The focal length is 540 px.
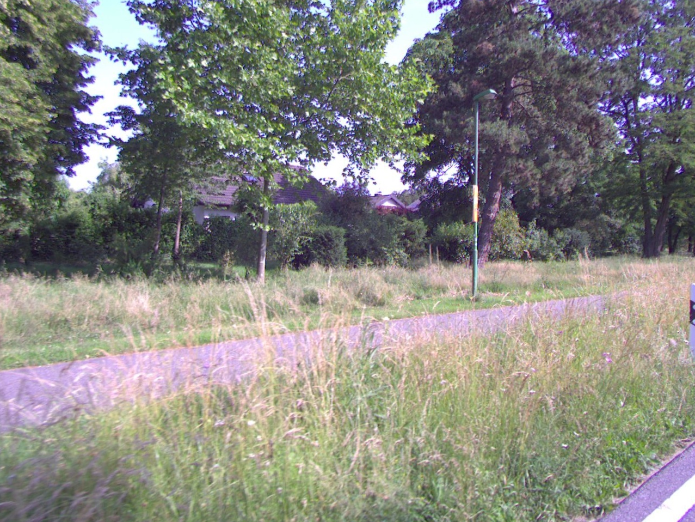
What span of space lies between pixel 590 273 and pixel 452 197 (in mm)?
14432

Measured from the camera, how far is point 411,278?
16.3 m

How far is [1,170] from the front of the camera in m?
14.1

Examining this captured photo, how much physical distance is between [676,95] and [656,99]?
19.7 feet

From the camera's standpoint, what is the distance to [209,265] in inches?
954

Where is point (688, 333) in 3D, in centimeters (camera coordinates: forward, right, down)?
(671, 402, 82)

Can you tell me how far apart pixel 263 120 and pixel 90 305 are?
570 cm

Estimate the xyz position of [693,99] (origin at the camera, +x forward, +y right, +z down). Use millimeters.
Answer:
(36673, 22719, -10236)

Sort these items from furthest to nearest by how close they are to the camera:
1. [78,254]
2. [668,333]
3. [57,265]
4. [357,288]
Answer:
1. [78,254]
2. [57,265]
3. [357,288]
4. [668,333]

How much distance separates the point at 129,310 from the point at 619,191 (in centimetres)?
3984

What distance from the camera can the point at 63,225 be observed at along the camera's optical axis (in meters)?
23.4

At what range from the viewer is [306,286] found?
12455 mm

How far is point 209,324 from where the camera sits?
912 centimetres

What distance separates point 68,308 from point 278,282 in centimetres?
866

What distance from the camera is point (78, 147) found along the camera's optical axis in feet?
56.4

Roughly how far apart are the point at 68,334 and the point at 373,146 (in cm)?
957

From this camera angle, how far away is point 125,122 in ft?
61.1

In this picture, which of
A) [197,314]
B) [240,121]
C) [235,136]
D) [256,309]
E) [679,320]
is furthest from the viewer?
[240,121]

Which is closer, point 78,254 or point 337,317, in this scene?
point 337,317

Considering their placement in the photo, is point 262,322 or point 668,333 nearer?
point 668,333

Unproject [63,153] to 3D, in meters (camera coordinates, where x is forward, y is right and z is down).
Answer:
(18.32, -10.01, -3.62)

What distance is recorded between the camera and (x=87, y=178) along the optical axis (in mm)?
55054

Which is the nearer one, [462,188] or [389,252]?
[389,252]
